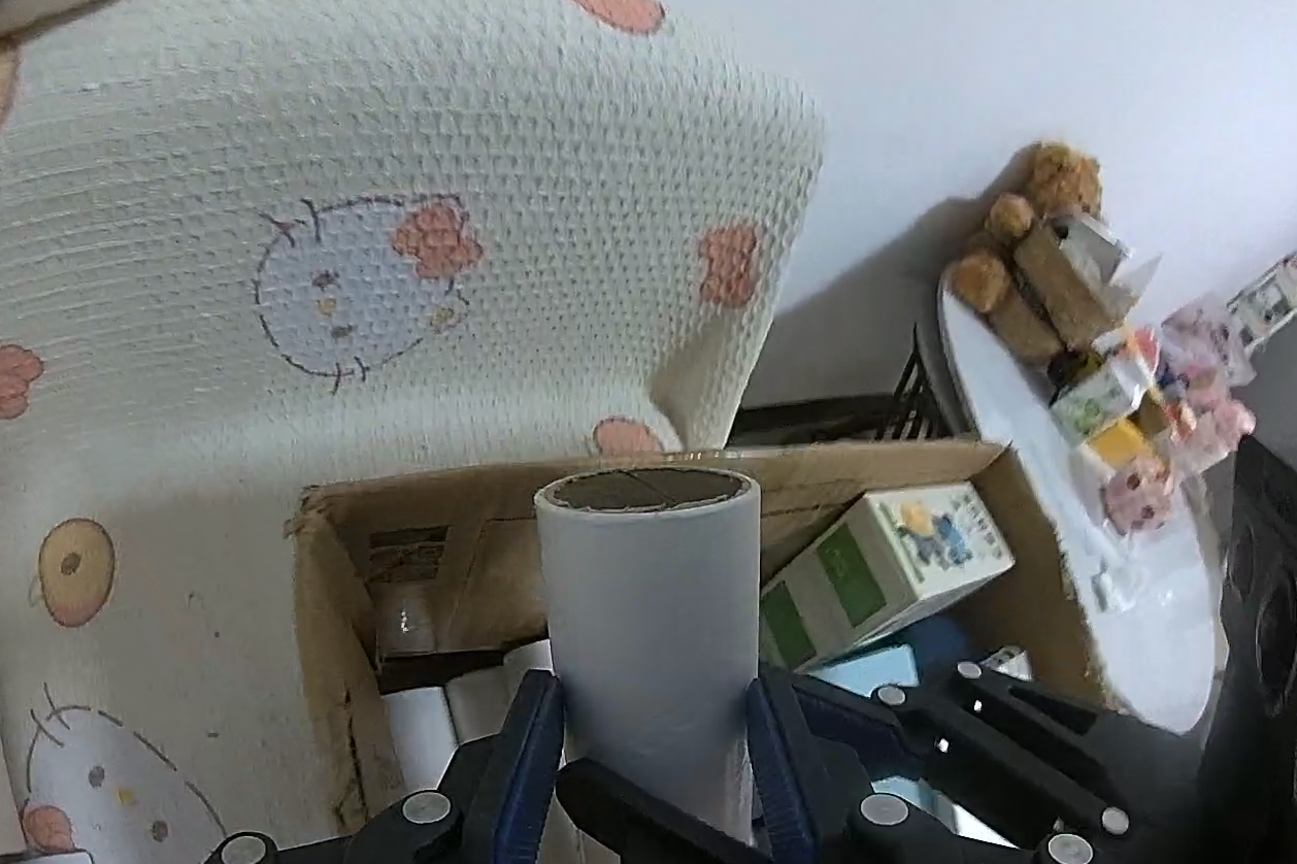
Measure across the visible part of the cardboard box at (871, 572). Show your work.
True span ≈ 5.2 cm
Edge pixels: (843, 513), (897, 628)
Span in the image = √((897 - 843)² + (628 - 513)²) = 127 px
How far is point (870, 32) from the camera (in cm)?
34.4
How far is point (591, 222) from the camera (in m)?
0.27
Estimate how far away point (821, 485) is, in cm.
22.6
